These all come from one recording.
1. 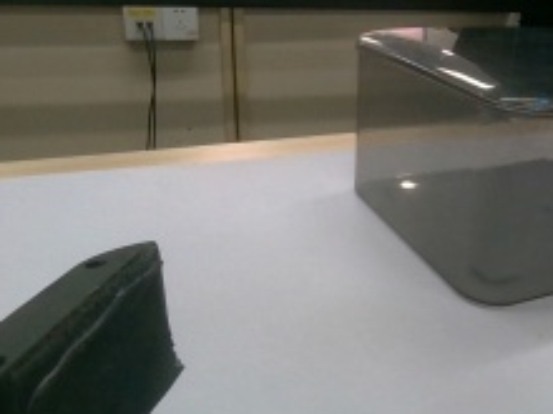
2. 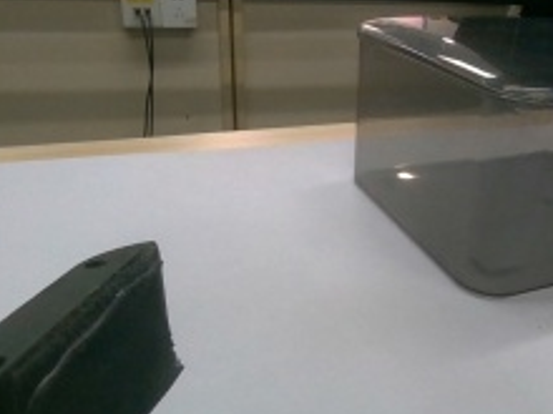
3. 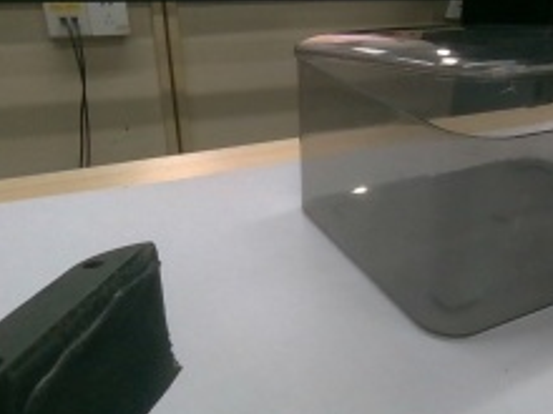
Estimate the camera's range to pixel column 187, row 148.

Around 1.58 m

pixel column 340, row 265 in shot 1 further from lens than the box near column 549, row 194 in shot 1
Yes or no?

Yes

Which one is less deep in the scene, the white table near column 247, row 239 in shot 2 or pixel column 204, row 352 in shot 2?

Pixel column 204, row 352 in shot 2

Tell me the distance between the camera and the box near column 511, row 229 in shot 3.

Around 0.22 m

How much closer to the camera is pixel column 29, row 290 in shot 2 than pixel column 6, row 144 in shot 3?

1.12 m

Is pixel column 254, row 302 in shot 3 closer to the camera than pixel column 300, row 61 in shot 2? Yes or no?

Yes

